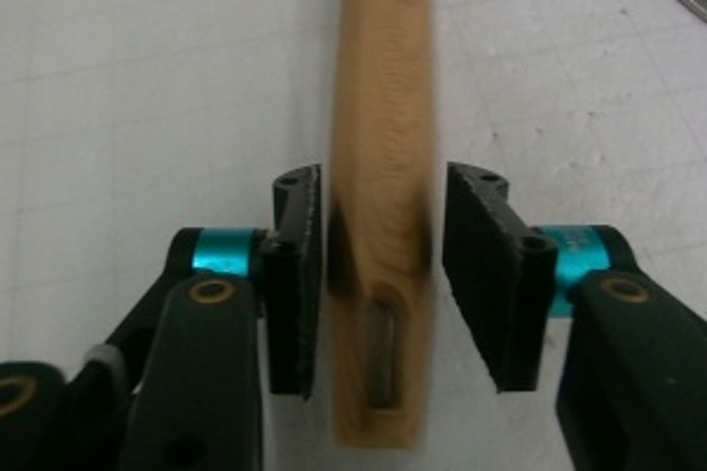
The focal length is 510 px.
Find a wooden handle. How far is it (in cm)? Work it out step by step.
Location: (382, 113)
Edge pixels: (332, 180), (432, 182)
Apparent size = √((432 - 332)² + (182 - 180)²) = 100 px
Real size ≈ 1.8 cm
Distance = focal length · real size / apparent size = 510 · 1.8 / 100 = 9.2 cm
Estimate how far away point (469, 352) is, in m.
0.108
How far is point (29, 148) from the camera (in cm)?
13.3
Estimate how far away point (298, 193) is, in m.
0.085
